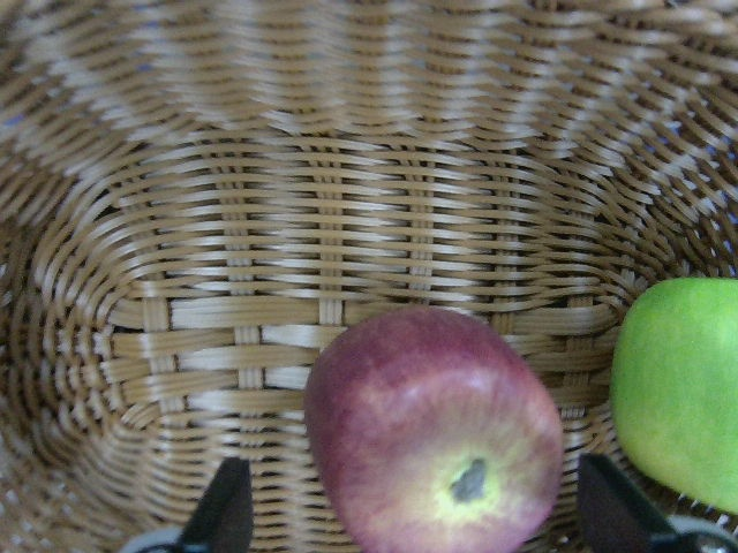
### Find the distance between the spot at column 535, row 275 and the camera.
21.1 cm

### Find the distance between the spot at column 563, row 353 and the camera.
21.7 cm

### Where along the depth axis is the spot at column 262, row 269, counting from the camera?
19.6 cm

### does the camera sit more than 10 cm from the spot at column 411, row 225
Yes

